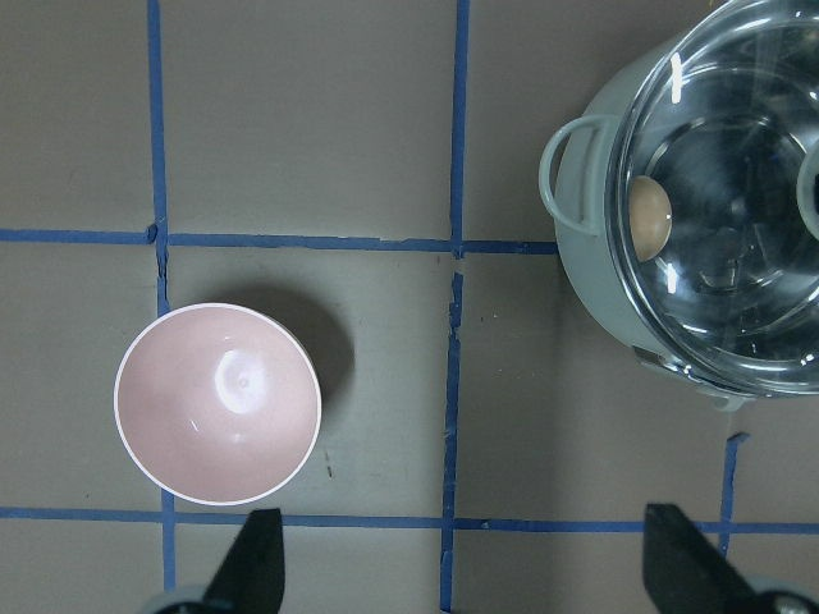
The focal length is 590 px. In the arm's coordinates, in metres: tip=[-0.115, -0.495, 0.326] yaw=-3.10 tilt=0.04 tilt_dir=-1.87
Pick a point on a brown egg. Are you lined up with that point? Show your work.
Brown egg: pixel (649, 205)
Going straight down, the gripper lands at: (426, 347)
Offset right in the picture ≈ 0.150 m
Offset up in the picture ≈ 0.107 m
Picture right, in the arm's axes = (cos(yaw), sin(yaw)) = (cos(-3.10), sin(-3.10)) = (-0.999, -0.042)
Picture up, in the arm's axes = (-sin(yaw), cos(yaw)) = (0.042, -0.999)
Move = offset right · picture right + offset up · picture up = 0.150 · (-0.999, -0.042) + 0.107 · (0.042, -0.999) = (-0.145, -0.113) m
Goal = tip + move = (-0.115, -0.495) + (-0.145, -0.113) = (-0.260, -0.608) m
Length of the move = √((-0.145)² + (-0.113)²) = 0.184 m
Lined up (within 0.02 m)? 0.184 ≥ 0.02, so no
